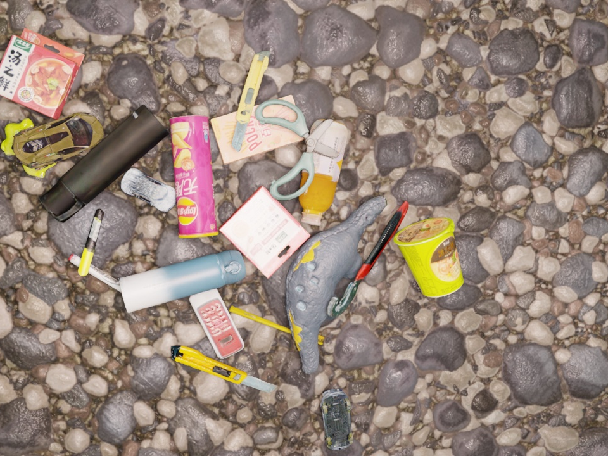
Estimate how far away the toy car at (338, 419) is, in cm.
110.8
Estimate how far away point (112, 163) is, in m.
0.969
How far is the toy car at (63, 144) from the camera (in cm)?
99.3
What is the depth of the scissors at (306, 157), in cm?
102.7
